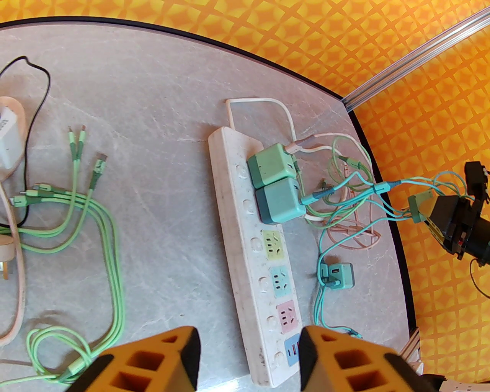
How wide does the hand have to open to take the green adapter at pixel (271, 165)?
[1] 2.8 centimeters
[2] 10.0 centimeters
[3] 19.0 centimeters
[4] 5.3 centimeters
[4]
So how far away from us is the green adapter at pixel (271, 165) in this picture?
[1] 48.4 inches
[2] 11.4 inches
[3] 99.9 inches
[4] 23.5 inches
[2]
